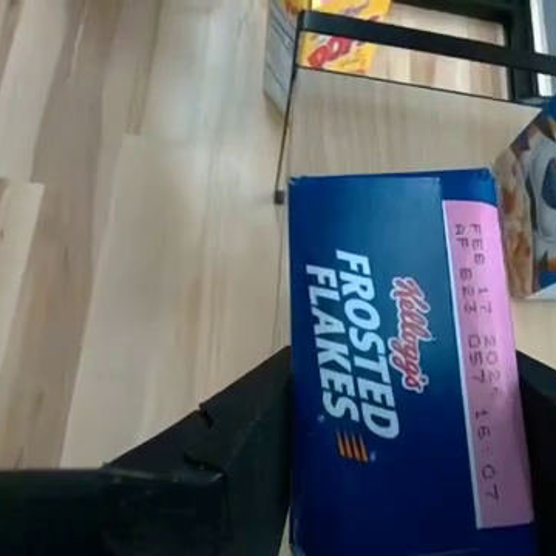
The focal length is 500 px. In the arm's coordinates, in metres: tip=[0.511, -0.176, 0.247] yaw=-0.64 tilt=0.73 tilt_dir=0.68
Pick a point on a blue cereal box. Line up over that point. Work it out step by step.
Blue cereal box: at (411, 471)
Where the gripper would land: (402, 365)
Offset right in the picture ≈ -0.007 m
Offset up in the picture ≈ -0.021 m
Picture right, in the arm's axes = (cos(yaw), sin(yaw)) = (cos(-0.64), sin(-0.64)) = (0.802, -0.597)
Picture up, in the arm's axes = (-sin(yaw), cos(yaw)) = (0.597, 0.802)
Move = offset right × picture right + offset up × picture up = -0.007 × (0.802, -0.597) + (-0.021) × (0.597, 0.802) = (-0.018, -0.013) m
New position = tip + move = (0.511, -0.176) + (-0.018, -0.013) = (0.493, -0.189) m
Distance to move = √((-0.018)² + (-0.013)²) = 0.022 m
Lined up before moving (within 0.02 m)? 0.022 ≥ 0.02, so no
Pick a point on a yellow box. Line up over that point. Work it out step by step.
Yellow box: at (329, 53)
Where the gripper would land: (402, 365)
Offset right in the picture ≈ 0.006 m, after correcting for the viewing angle (in raw pixels, the point is left of the landing spot)
Offset up in the picture ≈ 0.241 m
Picture right, in the arm's axes = (cos(yaw), sin(yaw)) = (cos(-0.64), sin(-0.64)) = (0.802, -0.597)
Picture up, in the arm's axes = (-sin(yaw), cos(yaw)) = (0.597, 0.802)
Move = offset right × picture right + offset up × picture up = 0.006 × (0.802, -0.597) + 0.241 × (0.597, 0.802) = (0.149, 0.190) m
New position = tip + move = (0.511, -0.176) + (0.149, 0.190) = (0.660, 0.014) m
Distance to move = √(0.149² + 0.190²) = 0.241 m
Lined up before moving (within 0.02 m)? 0.241 ≥ 0.02, so no
